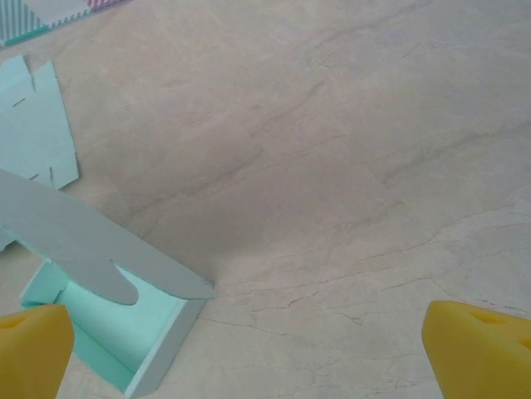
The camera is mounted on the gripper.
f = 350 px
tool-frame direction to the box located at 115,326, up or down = Down
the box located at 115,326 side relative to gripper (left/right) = Left
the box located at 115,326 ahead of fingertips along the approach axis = 6.6 inches
